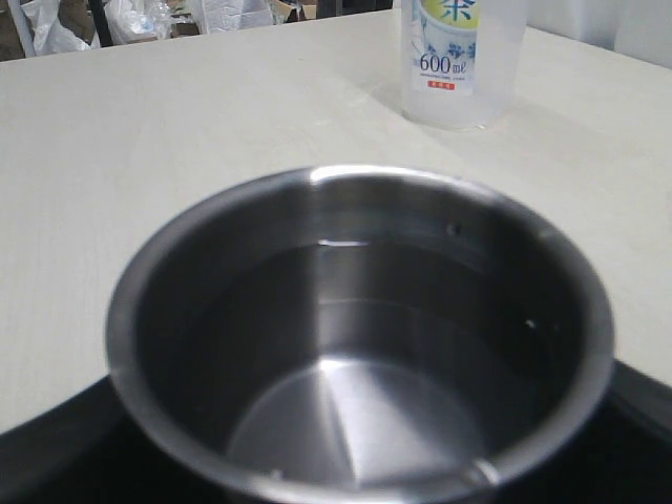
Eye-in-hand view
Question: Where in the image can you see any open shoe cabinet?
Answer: I can't tell, because I don't see any open shoe cabinet.

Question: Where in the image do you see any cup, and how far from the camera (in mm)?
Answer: (358, 348), 138 mm

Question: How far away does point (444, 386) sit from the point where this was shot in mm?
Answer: Measured from the camera, point (444, 386) is 131 mm away.

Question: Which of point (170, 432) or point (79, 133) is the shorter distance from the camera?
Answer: Of point (170, 432) and point (79, 133), nearest the camera position is point (170, 432).

